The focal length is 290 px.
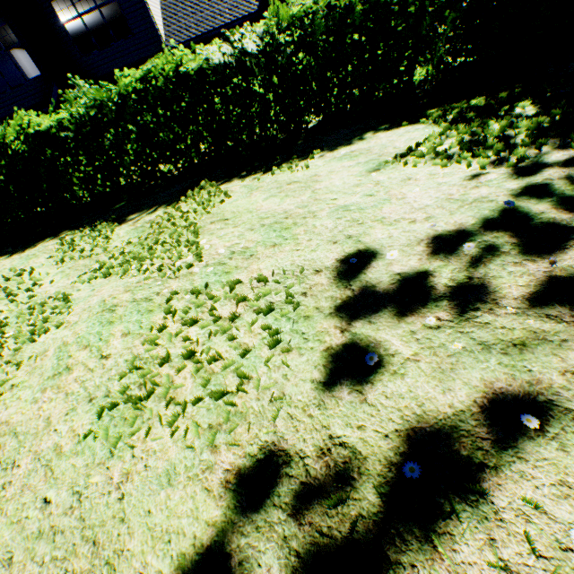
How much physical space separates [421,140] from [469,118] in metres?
0.80

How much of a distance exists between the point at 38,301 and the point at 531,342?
5.96 m

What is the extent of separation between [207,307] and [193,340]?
1.31ft

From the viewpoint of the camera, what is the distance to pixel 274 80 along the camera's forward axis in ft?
24.7

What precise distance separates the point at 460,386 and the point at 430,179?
102 inches

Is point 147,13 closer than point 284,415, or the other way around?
point 284,415

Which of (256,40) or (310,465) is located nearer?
(310,465)

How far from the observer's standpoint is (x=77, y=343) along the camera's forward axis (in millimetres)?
3006

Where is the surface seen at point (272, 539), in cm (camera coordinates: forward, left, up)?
(131, 7, -115)

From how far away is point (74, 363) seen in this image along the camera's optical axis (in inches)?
110

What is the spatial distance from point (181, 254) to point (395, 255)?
2.60 metres

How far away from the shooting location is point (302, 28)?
5742 mm

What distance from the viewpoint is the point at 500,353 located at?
1.54 meters

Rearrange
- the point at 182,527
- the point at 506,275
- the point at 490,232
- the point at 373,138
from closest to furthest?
the point at 182,527
the point at 506,275
the point at 490,232
the point at 373,138

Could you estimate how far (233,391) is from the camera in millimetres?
1998

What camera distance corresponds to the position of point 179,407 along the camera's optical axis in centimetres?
204

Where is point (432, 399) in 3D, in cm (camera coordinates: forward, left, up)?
(149, -75, -58)

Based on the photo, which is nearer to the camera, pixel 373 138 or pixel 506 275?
pixel 506 275

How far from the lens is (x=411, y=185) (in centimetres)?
331

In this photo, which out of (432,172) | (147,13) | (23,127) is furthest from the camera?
(147,13)

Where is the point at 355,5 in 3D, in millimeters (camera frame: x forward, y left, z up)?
(5715, -1366, 5599)

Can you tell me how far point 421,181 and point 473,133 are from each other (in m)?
1.38

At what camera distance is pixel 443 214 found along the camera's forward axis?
2.65 metres
